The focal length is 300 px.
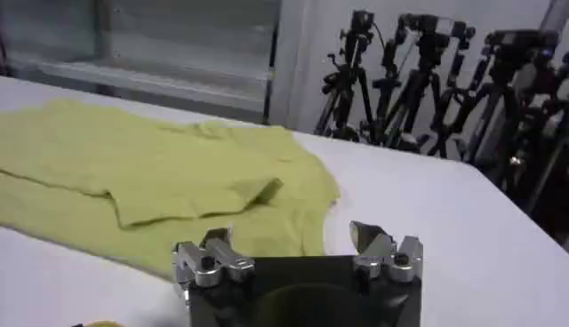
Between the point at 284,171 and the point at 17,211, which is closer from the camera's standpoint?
the point at 17,211

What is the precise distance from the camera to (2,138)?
0.380 metres

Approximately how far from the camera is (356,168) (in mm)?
453

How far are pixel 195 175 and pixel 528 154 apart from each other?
46.71 inches

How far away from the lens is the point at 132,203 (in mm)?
292

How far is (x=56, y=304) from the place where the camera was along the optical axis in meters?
0.187

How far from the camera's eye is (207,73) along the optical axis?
4.414 ft

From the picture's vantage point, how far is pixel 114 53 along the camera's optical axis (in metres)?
1.429

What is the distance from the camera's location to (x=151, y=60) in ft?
4.639

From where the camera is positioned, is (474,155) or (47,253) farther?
(474,155)

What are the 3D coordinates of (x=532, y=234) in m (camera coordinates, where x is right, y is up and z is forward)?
(0.296, -0.079, 0.352)

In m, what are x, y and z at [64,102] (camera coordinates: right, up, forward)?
(-0.411, 0.122, 0.535)

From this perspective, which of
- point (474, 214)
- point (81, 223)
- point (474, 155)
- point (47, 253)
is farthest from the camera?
point (474, 155)

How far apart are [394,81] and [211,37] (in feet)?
2.736

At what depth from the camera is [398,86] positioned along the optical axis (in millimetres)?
1032

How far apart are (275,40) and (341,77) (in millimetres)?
278

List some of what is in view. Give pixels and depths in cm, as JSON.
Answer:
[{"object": "table", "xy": [444, 213], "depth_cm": 36.5}, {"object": "T-shirt", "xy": [150, 174], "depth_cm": 34.8}]

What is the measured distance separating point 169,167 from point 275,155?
15.4cm
